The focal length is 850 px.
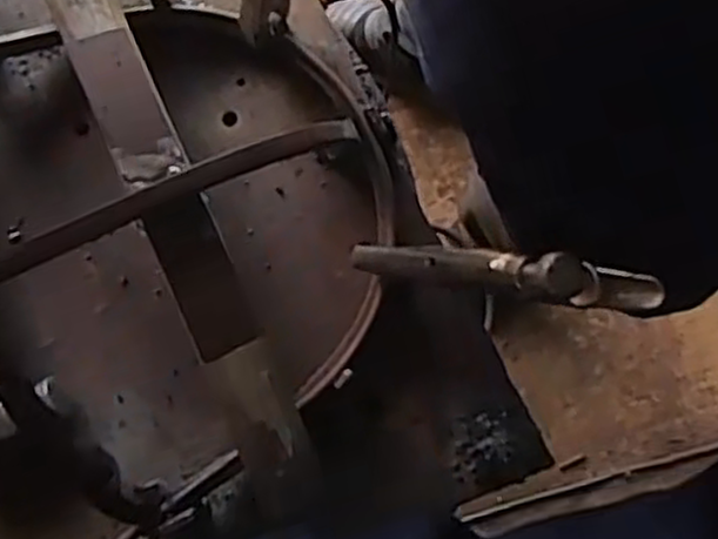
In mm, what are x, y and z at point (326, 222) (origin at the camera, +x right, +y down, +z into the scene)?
(-17, -25, 431)

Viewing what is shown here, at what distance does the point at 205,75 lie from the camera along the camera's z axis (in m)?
0.431

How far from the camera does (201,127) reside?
1.418ft

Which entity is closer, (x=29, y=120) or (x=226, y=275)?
(x=226, y=275)

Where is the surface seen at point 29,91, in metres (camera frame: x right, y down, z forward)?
(-0.176, -0.095, 0.435)

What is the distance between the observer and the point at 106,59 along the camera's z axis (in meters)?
0.338

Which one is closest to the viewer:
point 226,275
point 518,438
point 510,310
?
point 226,275

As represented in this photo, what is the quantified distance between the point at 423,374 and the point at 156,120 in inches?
7.31

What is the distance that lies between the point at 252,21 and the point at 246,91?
0.173 ft

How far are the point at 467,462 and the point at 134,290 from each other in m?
0.185

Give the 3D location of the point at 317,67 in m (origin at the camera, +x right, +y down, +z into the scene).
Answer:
(-0.022, -0.104, 0.425)

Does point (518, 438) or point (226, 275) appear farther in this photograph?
point (518, 438)

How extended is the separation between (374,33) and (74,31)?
782mm

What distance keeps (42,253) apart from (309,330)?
152 millimetres

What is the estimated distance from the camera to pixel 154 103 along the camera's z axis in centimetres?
34.1

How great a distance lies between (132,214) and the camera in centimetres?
32.5

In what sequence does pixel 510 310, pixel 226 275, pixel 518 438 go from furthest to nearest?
pixel 510 310
pixel 518 438
pixel 226 275

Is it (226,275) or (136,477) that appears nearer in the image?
(226,275)

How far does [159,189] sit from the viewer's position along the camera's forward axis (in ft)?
1.070

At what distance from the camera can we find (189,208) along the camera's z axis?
1.097 ft

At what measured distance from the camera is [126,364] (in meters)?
0.431

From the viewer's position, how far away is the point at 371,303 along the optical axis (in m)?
0.420

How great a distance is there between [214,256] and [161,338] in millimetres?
112
